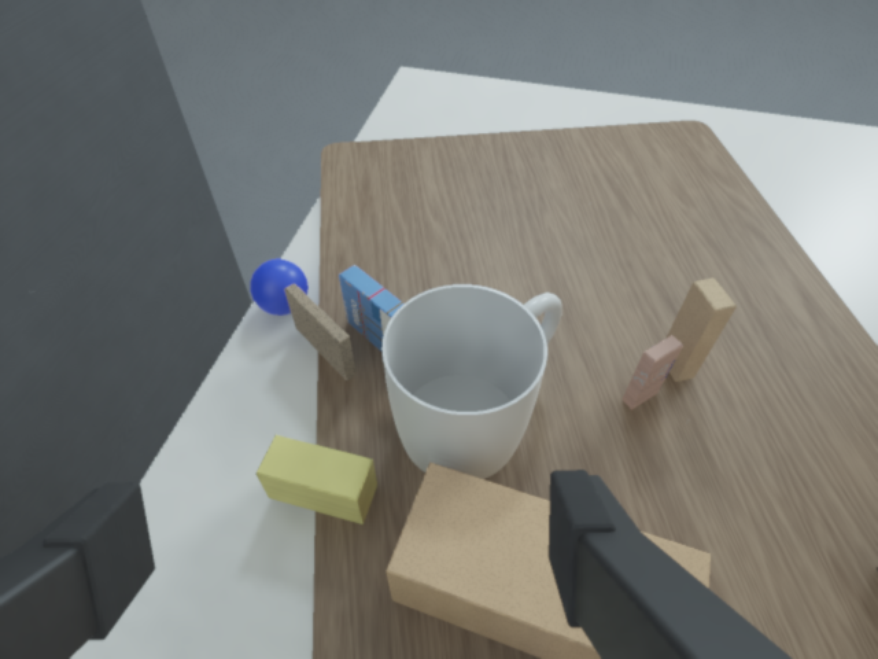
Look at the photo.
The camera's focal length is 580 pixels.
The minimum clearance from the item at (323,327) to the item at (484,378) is 3.7 cm.
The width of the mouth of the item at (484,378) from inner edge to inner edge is 8.0 cm.
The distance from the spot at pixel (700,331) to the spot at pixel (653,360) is 4.0 cm.
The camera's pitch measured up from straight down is 40 degrees.
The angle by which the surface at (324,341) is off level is 90 degrees.
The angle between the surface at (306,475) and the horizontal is 0 degrees.
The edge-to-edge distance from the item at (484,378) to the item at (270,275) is 10.3 cm.
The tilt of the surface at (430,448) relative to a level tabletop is 87 degrees.
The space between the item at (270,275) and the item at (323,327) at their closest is 0.6 cm.
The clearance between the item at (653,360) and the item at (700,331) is 1.6 cm.
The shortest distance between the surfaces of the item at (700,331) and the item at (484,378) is 7.4 cm.
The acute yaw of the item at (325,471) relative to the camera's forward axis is 75 degrees.
